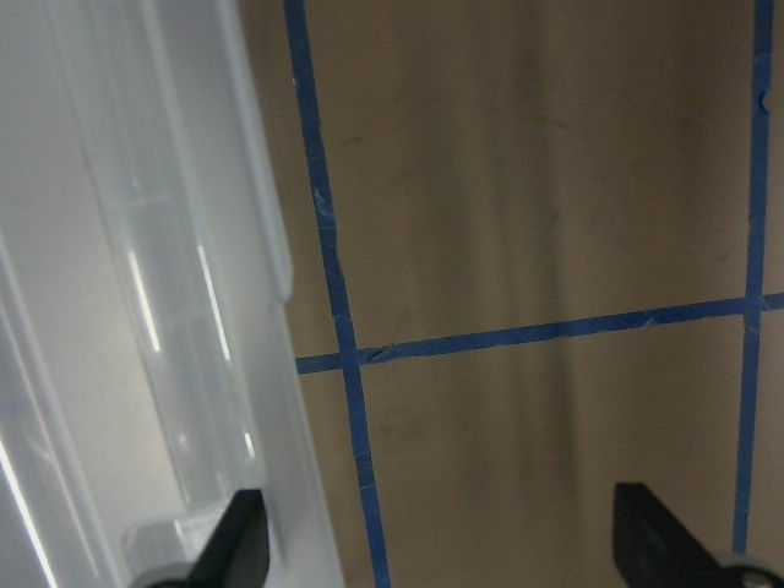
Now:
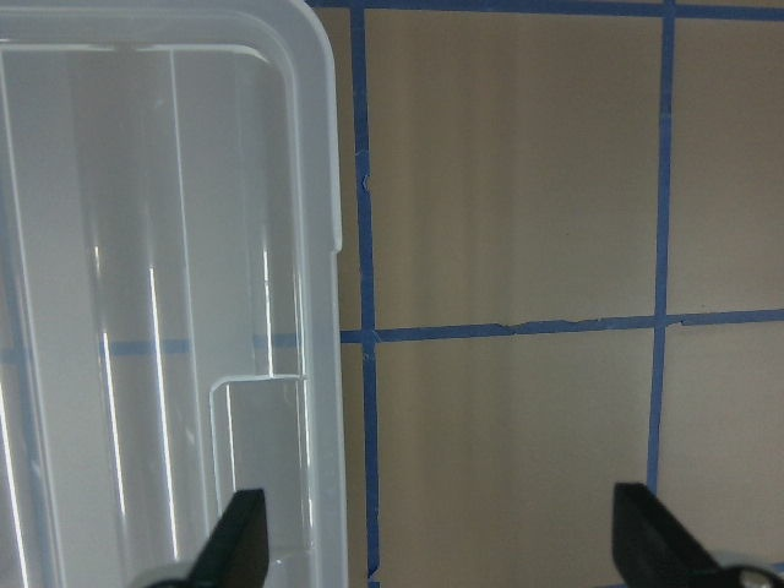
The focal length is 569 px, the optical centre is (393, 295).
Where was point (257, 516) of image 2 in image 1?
on the gripper
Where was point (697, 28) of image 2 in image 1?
out of view
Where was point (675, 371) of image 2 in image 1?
out of view
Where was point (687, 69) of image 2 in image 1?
out of view
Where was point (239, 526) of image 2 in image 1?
on the gripper
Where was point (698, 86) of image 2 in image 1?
out of view
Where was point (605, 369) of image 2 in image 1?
out of view
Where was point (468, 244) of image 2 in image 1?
out of view
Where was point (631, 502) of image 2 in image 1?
on the gripper
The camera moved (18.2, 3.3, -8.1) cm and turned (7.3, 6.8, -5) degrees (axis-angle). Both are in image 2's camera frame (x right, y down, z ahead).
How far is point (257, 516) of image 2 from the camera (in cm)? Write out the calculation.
Match in image 1: it moves with the camera, so can't triangulate
Depth by eye ≈ 13.6 cm
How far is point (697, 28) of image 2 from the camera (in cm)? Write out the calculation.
Match in image 1: out of view, so can't triangulate
Depth by eye ≈ 42.0 cm
